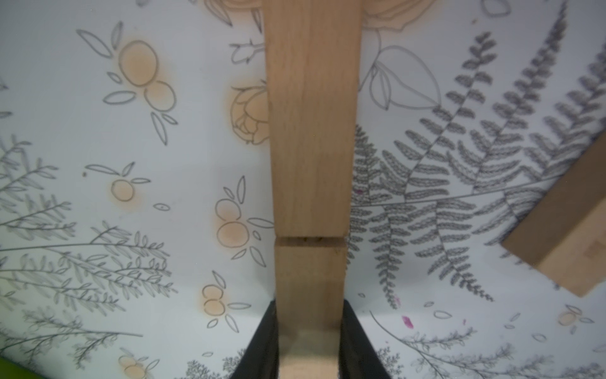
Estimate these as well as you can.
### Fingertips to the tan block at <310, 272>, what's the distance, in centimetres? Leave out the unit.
3.2

